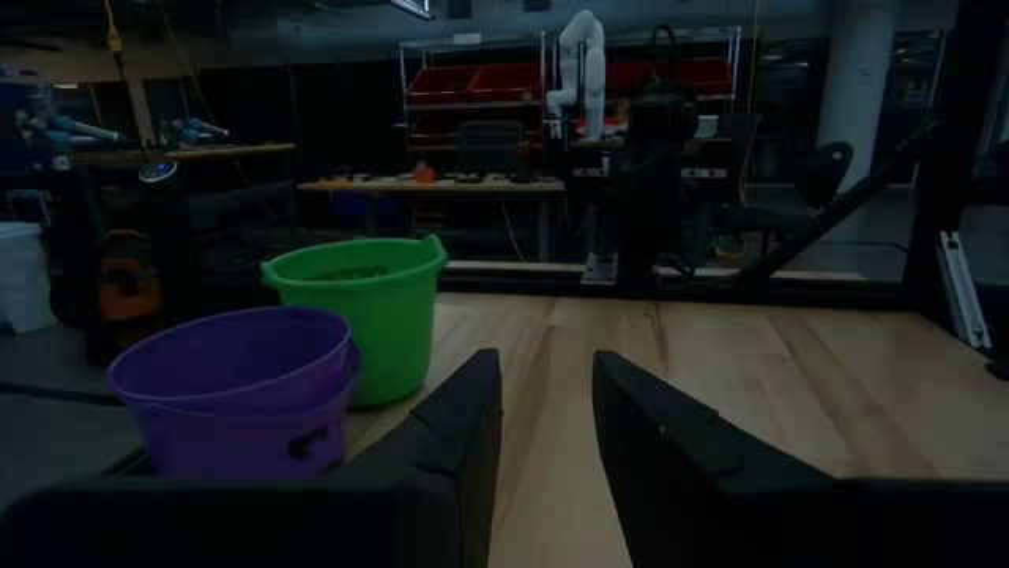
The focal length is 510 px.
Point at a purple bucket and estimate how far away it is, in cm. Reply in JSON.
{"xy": [249, 362], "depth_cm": 39.9}
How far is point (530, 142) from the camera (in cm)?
313.2
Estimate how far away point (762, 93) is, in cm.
443.0
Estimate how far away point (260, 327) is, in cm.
40.0
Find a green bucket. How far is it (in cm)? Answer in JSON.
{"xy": [335, 286], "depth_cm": 40.3}
